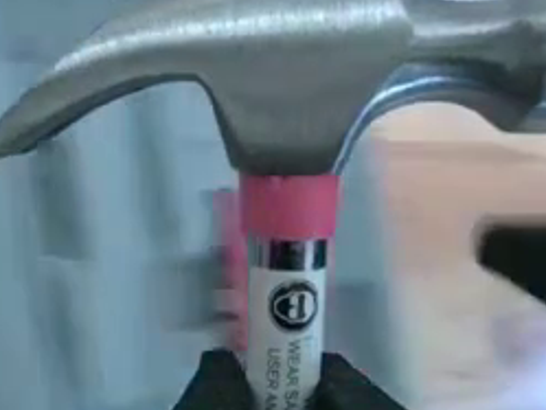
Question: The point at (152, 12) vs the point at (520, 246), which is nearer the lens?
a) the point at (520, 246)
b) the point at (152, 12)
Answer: b

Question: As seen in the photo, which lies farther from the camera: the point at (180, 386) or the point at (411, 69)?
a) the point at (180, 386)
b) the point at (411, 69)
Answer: a

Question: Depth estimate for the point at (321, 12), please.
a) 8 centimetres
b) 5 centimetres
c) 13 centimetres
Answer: a

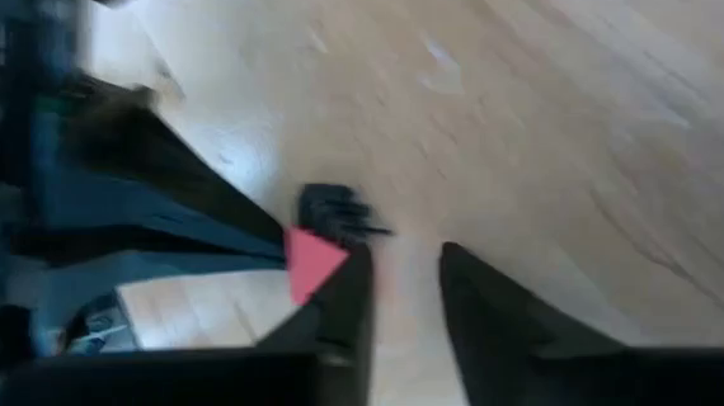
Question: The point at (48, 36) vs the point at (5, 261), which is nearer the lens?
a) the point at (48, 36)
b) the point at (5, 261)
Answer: a

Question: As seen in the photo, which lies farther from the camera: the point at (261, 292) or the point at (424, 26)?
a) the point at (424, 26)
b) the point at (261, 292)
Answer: b

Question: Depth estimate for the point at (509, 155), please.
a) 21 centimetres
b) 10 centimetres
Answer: b

